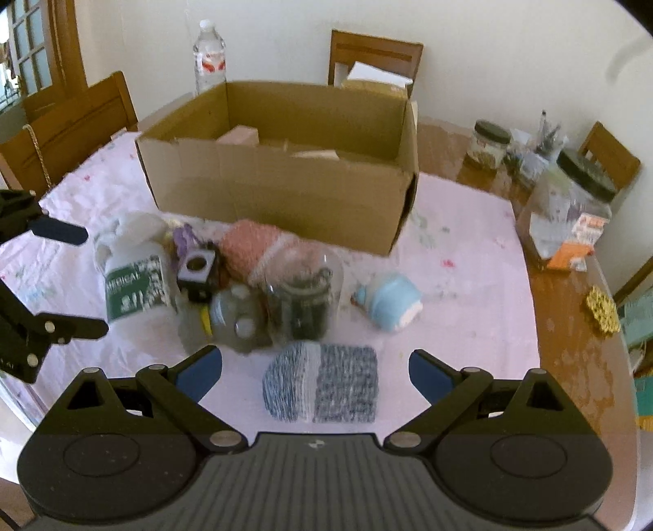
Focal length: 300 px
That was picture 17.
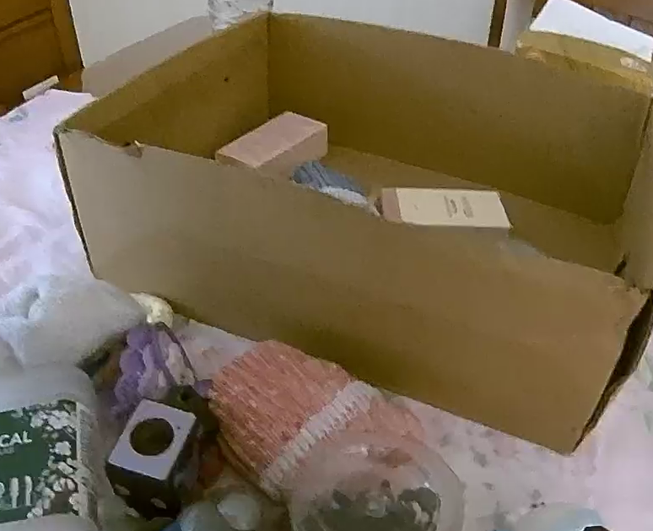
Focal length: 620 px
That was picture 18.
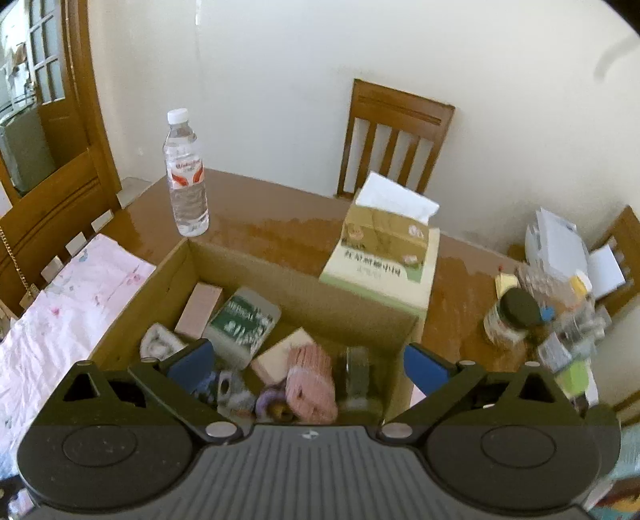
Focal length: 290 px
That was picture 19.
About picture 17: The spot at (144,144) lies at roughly 10.4in from the camera.
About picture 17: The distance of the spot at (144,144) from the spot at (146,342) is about 8.1in.
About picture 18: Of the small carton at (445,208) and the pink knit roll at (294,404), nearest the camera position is the pink knit roll.
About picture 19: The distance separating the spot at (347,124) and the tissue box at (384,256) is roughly 33.9in.
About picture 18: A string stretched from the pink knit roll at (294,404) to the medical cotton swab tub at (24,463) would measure 4.5in.
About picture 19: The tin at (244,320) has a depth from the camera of 13.1in.
